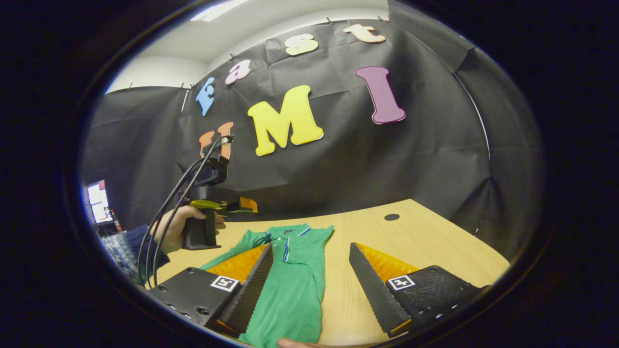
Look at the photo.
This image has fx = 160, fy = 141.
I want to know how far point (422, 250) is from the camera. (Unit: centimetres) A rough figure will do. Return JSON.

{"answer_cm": 24}

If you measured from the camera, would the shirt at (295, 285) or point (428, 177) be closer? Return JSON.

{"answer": "shirt at (295, 285)"}

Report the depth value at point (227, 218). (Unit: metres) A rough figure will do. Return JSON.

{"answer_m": 0.82}

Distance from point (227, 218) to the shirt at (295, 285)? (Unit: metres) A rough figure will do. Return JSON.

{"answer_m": 0.76}

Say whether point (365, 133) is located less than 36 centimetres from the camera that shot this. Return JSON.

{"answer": false}

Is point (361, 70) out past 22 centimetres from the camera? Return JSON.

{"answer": true}

